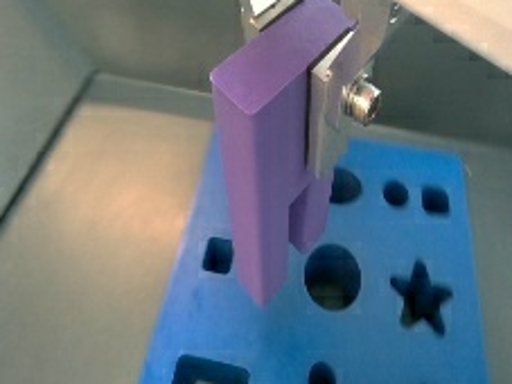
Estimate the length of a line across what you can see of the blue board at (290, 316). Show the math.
True size: about 23.0 cm
Endpoints: (161, 316), (479, 316)
Size in the image = 479 - 161 = 318 px
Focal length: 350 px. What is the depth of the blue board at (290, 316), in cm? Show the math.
Distance = focal length * true size / size in the image = 350 * 23.0 / 318 = 25.3 cm
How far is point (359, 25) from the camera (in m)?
0.11
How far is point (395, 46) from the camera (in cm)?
35.8
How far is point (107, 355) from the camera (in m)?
0.29
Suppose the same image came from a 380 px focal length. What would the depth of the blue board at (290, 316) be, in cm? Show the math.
Distance = focal length * true size / size in the image = 380 * 23.0 / 318 = 27.5 cm
